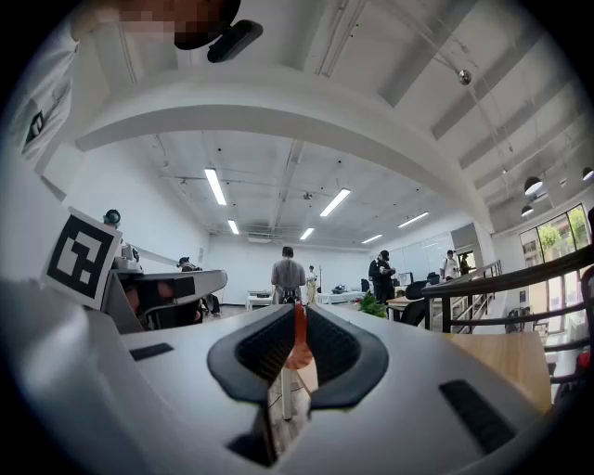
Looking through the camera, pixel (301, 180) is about 357 centimeters away.
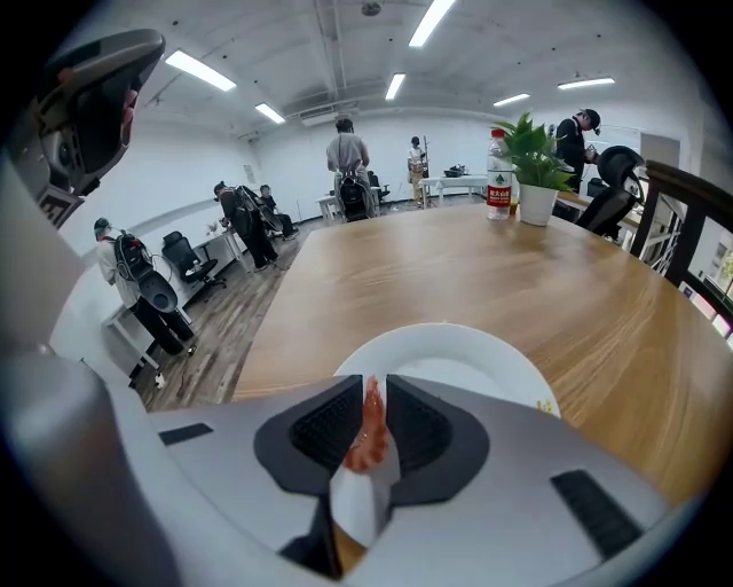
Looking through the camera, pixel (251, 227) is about 236 centimeters away.
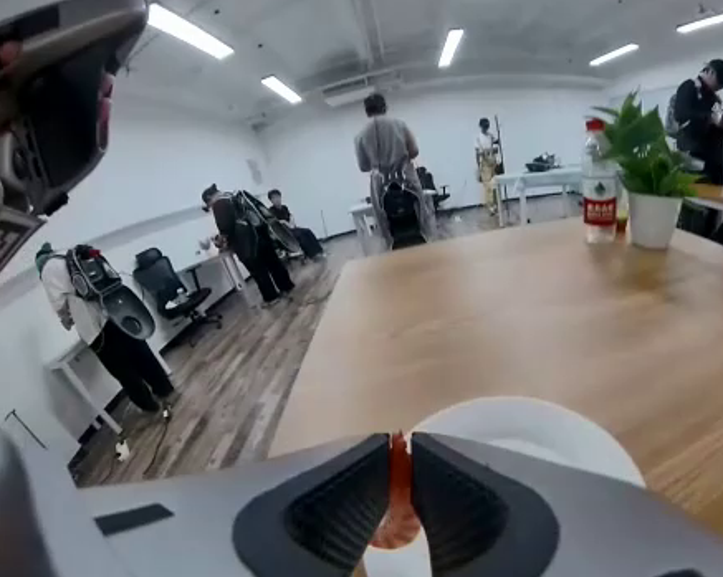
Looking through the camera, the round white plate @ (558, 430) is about 14 centimeters away.
